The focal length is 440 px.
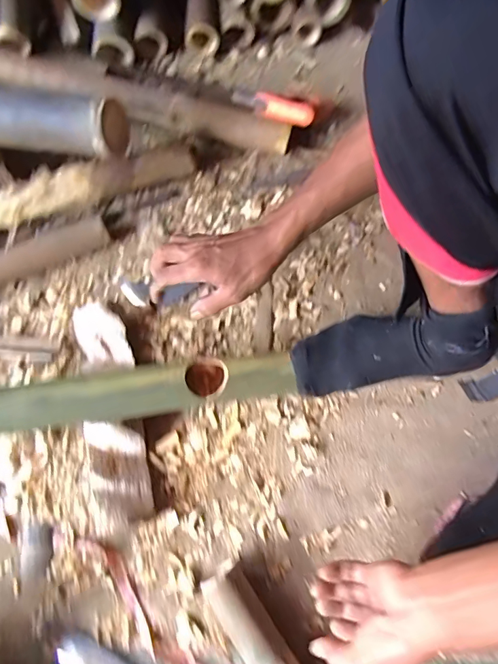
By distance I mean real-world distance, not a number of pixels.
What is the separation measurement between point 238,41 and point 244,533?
0.81 m

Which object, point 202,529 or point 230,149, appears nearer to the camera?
point 202,529

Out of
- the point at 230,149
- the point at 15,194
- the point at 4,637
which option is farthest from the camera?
the point at 230,149

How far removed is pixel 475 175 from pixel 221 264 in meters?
0.29

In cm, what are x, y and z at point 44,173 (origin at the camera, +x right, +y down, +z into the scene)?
(-31.2, -24.1, 66.9)

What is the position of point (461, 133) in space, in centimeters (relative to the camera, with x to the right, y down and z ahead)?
(10.2, -9.5, 20.9)

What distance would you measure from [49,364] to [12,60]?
54.0 centimetres

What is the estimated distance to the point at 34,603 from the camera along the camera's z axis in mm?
519

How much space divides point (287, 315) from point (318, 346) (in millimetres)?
117

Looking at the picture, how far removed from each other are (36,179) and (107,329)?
269 millimetres

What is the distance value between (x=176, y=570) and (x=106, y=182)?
562 mm

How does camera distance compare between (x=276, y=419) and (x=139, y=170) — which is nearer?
(x=276, y=419)

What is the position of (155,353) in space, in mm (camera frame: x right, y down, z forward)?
(-133, 31, 624)

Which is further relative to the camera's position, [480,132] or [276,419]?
[276,419]

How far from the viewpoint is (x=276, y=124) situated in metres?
0.70

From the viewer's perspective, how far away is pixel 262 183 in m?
0.71

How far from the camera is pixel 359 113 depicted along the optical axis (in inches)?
29.61

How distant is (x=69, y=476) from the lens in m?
0.58

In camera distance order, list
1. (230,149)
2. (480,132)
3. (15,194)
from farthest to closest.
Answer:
(230,149)
(15,194)
(480,132)

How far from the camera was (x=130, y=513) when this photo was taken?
52.3cm

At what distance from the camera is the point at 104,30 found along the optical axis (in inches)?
31.42

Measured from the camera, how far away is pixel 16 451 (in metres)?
0.58

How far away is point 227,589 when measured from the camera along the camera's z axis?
1.576 feet
